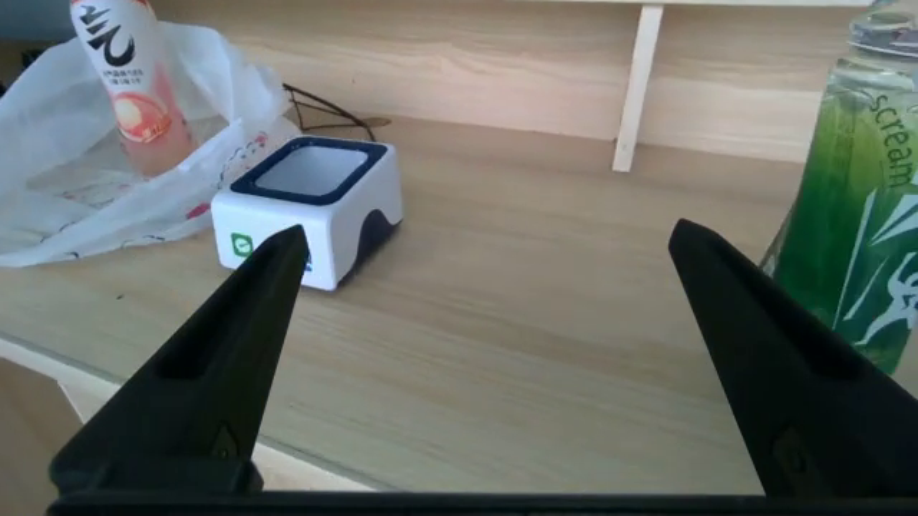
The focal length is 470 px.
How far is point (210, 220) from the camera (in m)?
0.393
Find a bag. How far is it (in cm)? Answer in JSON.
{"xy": [55, 208], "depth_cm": 42.7}
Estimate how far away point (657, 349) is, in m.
0.271
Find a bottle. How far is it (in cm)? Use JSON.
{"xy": [116, 26], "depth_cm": 43.0}
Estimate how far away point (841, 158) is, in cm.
18.4
